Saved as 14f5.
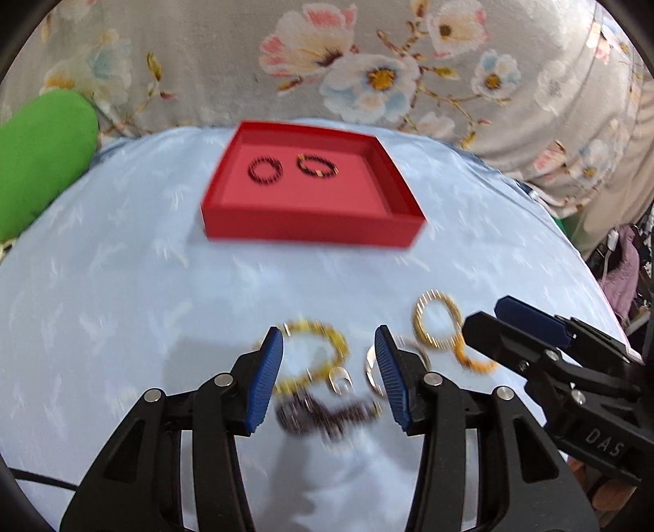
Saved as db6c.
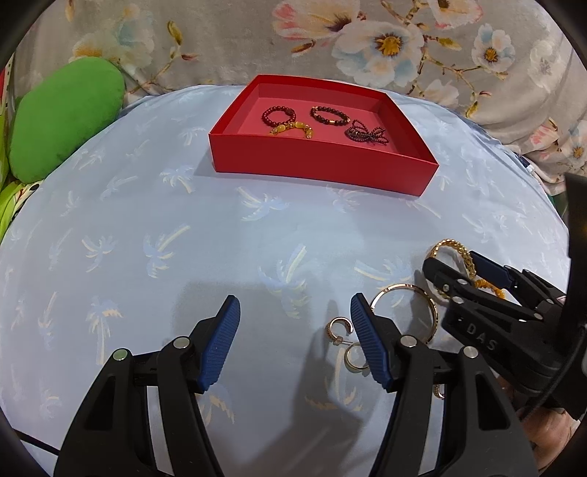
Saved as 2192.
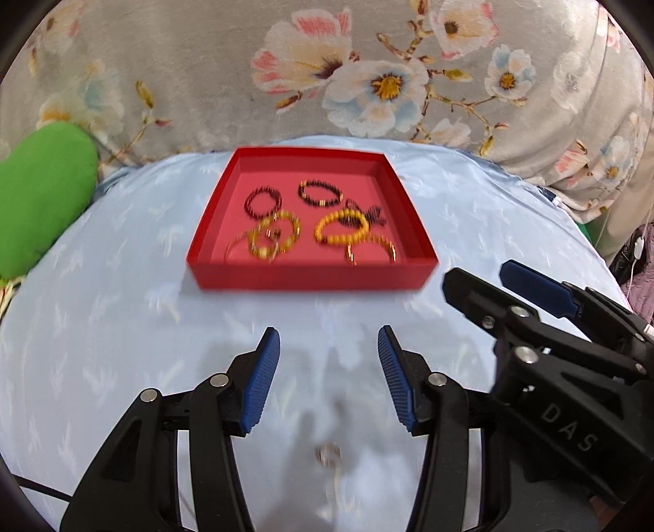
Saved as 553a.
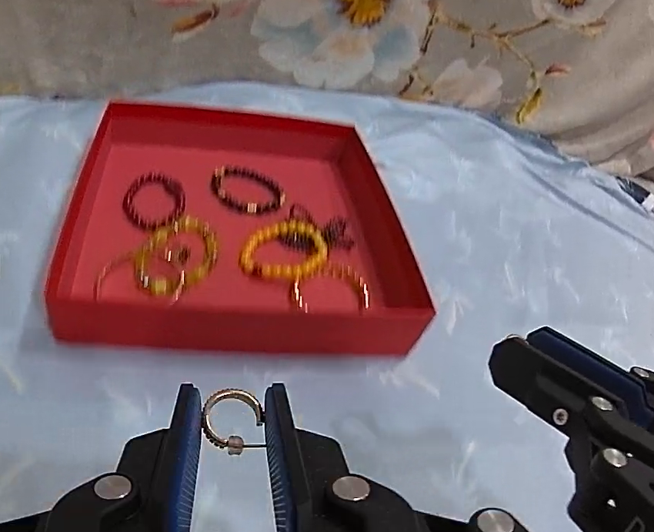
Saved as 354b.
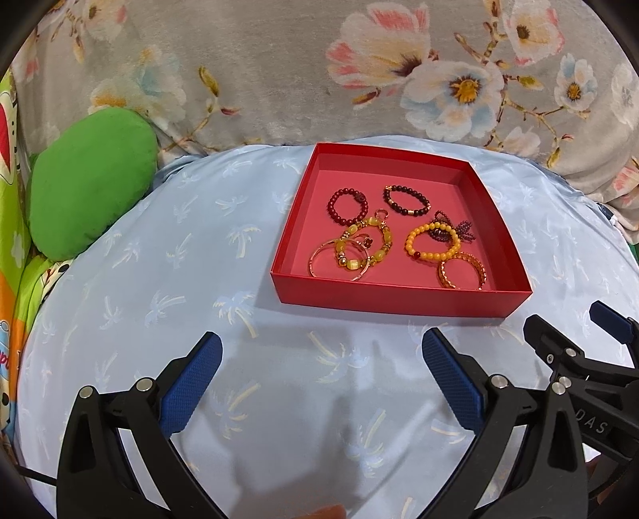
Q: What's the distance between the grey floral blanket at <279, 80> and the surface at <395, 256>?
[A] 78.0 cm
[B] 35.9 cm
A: [B] 35.9 cm
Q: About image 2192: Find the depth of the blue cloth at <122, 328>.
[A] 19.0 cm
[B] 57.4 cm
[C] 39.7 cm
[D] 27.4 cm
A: [A] 19.0 cm
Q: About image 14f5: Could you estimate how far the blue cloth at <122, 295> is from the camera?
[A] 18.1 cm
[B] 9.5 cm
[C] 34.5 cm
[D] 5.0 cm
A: [A] 18.1 cm
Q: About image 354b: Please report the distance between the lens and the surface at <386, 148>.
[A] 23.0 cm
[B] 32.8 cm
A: [B] 32.8 cm
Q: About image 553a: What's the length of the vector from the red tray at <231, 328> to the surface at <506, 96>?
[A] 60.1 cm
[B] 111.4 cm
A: [A] 60.1 cm
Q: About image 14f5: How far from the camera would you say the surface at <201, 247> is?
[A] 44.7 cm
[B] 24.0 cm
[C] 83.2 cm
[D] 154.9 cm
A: [B] 24.0 cm
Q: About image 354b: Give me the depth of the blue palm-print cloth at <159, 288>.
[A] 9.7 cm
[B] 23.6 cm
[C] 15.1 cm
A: [B] 23.6 cm
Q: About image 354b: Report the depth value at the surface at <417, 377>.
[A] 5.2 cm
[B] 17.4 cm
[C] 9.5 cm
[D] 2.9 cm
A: [B] 17.4 cm
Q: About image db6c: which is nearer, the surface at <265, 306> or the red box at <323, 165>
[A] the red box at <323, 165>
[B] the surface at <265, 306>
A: [B] the surface at <265, 306>
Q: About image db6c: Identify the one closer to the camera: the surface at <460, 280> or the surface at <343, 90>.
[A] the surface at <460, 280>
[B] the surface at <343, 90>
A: [A] the surface at <460, 280>
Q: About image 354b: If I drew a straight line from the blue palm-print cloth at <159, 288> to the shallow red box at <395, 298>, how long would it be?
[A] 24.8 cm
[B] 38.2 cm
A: [A] 24.8 cm
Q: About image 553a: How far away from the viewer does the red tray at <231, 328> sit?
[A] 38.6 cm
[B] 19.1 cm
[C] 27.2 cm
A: [C] 27.2 cm
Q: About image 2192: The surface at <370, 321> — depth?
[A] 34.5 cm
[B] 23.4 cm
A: [B] 23.4 cm
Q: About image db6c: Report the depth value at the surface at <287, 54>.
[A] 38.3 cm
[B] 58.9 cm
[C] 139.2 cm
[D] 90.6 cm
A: [A] 38.3 cm
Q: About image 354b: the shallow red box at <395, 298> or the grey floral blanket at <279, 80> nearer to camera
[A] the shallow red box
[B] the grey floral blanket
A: [A] the shallow red box
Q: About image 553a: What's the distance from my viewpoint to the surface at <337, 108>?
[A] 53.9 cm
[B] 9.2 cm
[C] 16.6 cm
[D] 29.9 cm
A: [A] 53.9 cm
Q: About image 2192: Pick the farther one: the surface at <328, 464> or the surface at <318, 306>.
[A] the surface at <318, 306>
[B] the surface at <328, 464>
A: [A] the surface at <318, 306>
